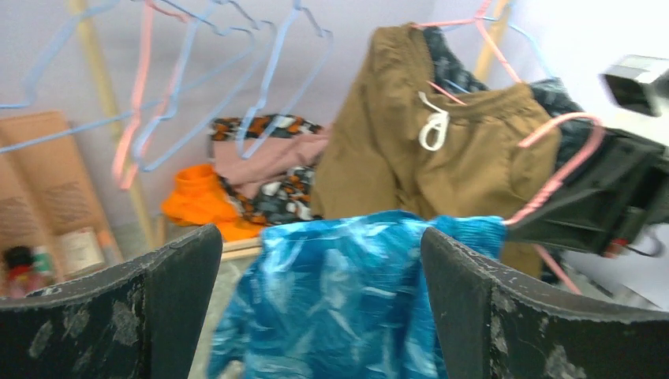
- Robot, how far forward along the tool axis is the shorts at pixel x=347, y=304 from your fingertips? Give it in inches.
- I'd say 1.4 inches.
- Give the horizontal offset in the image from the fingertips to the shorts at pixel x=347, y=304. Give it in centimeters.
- Roughly 1.8 centimeters right.
